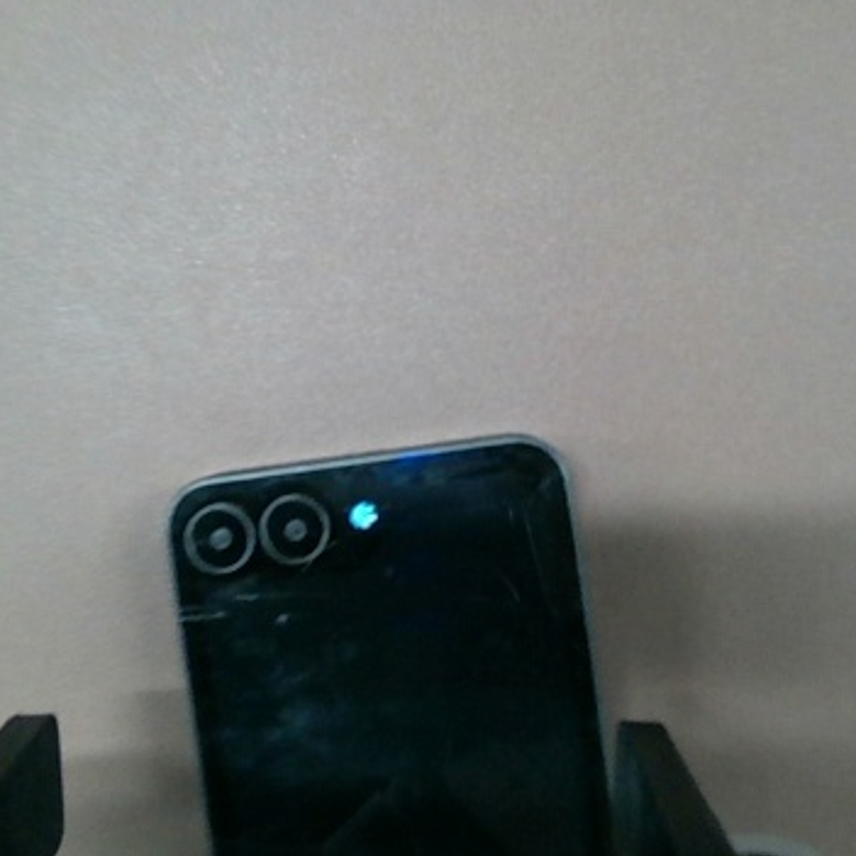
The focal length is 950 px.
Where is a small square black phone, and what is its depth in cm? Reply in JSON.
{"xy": [384, 615], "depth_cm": 17.1}
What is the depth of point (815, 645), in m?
0.176
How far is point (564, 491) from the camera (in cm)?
17.4
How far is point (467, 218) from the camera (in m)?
0.179
